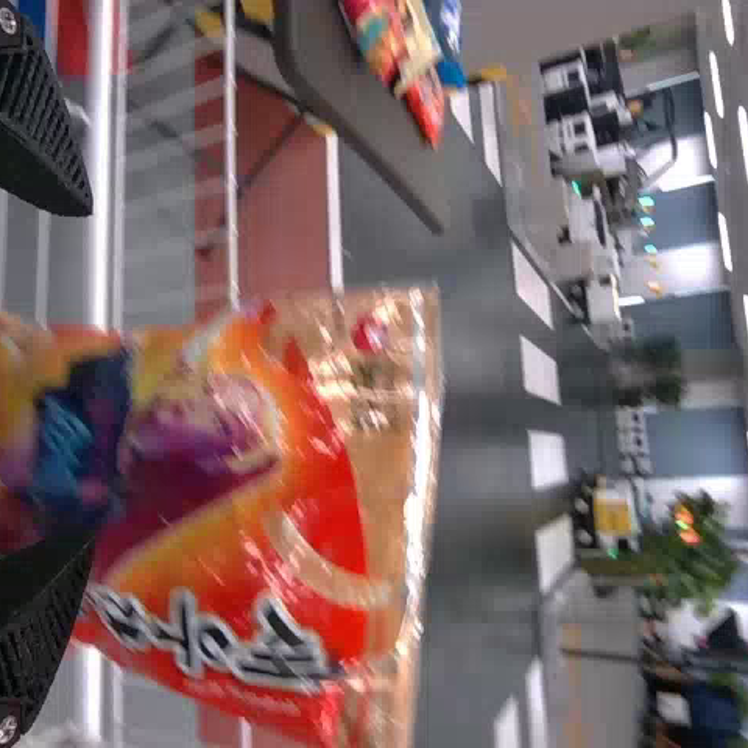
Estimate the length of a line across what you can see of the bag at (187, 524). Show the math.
Physical size ≈ 12.7 cm
Opposite edges: (181, 691), (196, 325)
Size in the image = √((196 − 181)² + (691 − 325)²) = 366 px
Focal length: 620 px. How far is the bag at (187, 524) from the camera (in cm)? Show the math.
Distance = focal length × physical size / size in the image = 620 × 12.7 / 366 = 21.5 cm
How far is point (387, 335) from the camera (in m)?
0.221
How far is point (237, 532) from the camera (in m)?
0.198
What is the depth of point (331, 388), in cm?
21.4
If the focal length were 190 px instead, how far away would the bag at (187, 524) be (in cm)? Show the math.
Distance = focal length × physical size / size in the image = 190 × 12.7 / 366 = 6.6 cm
